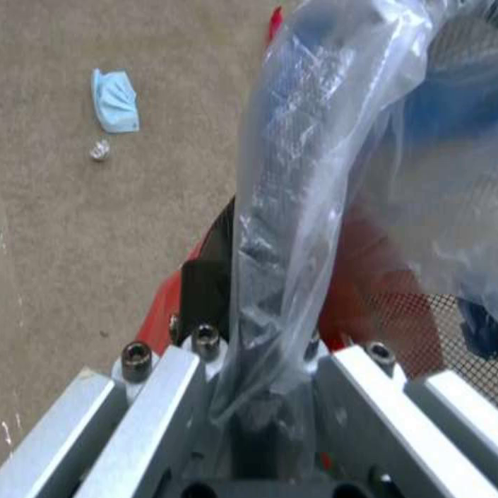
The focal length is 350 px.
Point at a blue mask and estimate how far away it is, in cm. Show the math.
Pixel: (113, 90)
Edge pixels: (93, 102), (135, 97)
Span in the image = sqrt((135 - 93)^2 + (102 - 97)^2) = 42 px
Actual span: about 7.8 cm
Depth = focal length * actual span / span in the image = 350 * 7.8 / 42 = 65.0 cm
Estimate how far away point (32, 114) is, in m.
0.62
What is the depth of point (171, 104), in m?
0.71
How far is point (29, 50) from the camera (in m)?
0.68
